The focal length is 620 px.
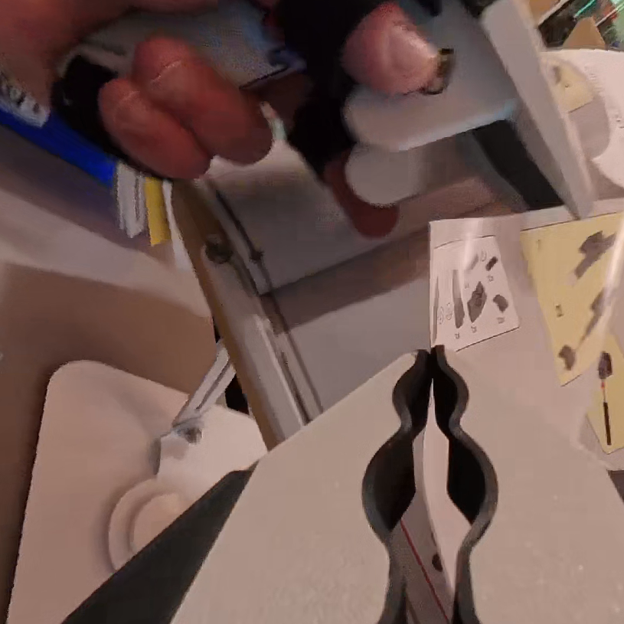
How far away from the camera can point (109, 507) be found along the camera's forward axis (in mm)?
381

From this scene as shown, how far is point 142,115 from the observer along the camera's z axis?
0.21 m

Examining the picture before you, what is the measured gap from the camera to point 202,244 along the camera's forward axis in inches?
11.75

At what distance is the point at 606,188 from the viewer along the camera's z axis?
0.32 metres

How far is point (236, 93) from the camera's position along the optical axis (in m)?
0.21

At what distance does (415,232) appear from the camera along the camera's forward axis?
0.30m
